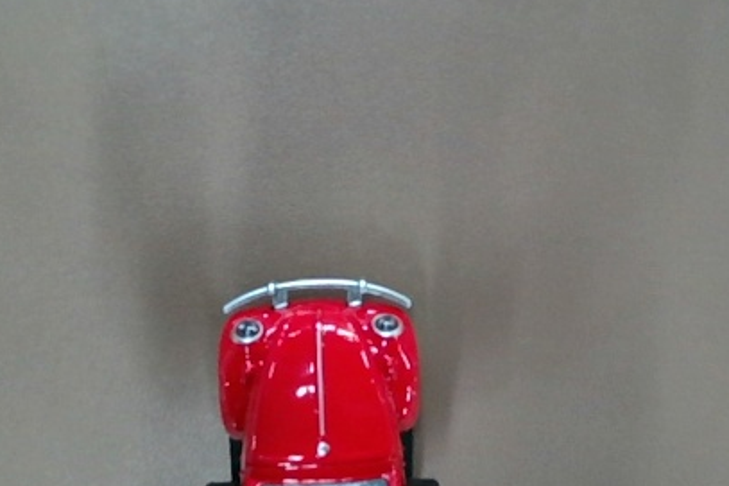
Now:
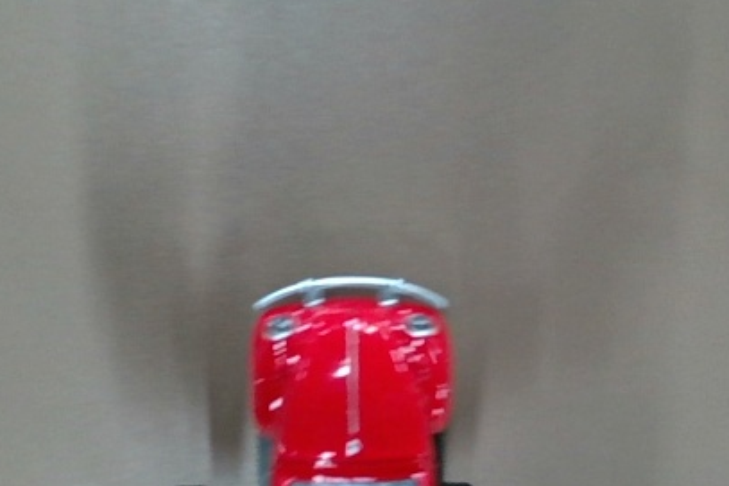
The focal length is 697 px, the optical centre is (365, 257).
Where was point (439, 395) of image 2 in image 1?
moved
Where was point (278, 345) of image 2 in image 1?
moved
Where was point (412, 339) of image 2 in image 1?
moved
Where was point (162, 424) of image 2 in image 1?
out of view
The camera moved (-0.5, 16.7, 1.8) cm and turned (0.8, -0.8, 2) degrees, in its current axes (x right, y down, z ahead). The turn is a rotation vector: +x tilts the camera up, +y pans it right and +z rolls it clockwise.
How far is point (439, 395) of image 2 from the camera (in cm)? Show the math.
In image 1: it moved, so can't triangulate
Depth by eye ≈ 13.9 cm
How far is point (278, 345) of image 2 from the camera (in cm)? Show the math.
In image 1: it moved, so can't triangulate
Depth by eye ≈ 13.4 cm
